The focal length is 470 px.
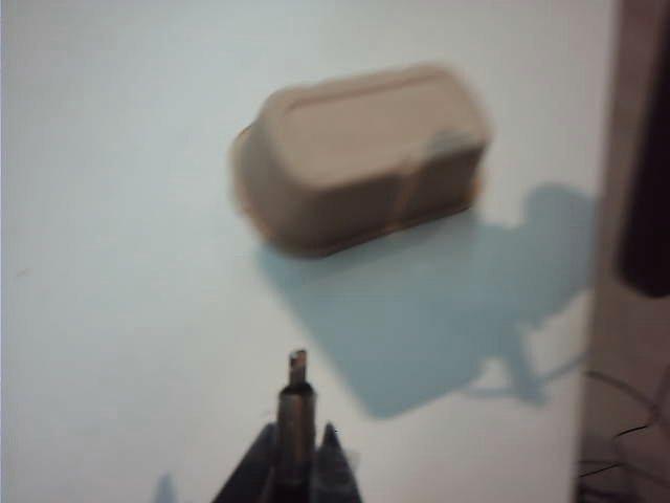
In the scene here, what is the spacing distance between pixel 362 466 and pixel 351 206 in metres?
0.15

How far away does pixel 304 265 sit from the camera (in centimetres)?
30.9

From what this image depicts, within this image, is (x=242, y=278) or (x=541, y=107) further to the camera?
(x=541, y=107)

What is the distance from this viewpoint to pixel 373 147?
29.8 cm

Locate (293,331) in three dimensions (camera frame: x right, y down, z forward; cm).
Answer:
(-3.1, 4.8, 28.8)

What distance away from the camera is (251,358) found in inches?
10.83

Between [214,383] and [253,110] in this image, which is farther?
[253,110]

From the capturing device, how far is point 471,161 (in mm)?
327

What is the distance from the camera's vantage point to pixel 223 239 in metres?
0.30

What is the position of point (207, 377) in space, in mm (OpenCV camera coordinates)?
(-76, 69, 265)

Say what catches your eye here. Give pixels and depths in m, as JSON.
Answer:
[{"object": "tray", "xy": [361, 158], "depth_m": 0.292}]

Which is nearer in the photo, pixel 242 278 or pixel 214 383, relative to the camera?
pixel 214 383

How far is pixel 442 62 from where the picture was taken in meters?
0.43

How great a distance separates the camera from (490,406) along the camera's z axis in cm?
29.8

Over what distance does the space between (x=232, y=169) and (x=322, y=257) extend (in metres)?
0.09

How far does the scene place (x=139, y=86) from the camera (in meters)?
0.34

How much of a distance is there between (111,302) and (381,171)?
0.574 feet

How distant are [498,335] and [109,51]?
0.34m
